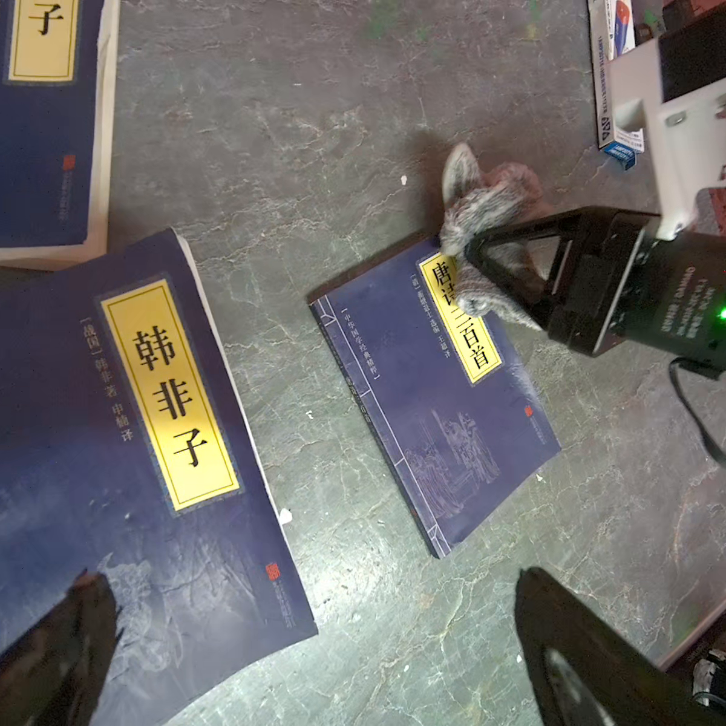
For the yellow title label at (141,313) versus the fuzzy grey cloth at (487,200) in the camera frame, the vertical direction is down.
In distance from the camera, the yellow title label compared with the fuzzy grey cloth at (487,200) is closer.
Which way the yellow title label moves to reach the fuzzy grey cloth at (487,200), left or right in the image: right.
